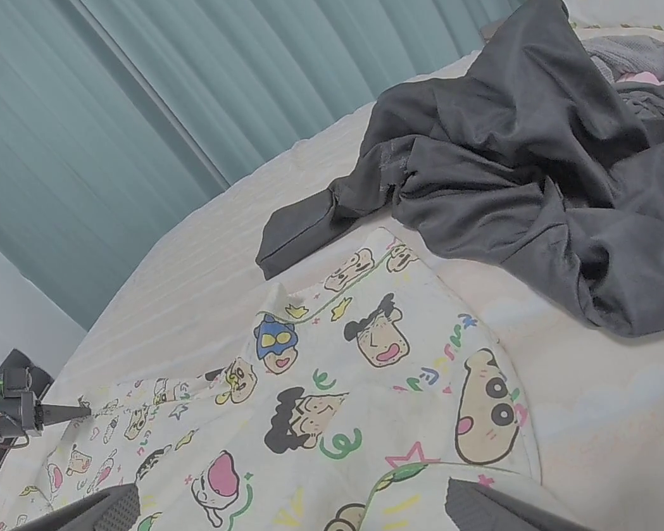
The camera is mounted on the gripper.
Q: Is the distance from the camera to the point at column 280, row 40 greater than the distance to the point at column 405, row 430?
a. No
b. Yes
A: b.
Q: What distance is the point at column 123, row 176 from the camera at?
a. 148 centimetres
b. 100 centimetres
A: a.
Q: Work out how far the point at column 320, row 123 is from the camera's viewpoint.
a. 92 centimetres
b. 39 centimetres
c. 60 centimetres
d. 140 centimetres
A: d.
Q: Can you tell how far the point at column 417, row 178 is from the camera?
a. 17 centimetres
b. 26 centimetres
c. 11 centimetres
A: b.
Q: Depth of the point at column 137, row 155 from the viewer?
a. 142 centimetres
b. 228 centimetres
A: a.
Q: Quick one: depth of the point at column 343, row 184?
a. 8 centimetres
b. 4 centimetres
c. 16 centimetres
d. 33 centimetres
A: d.
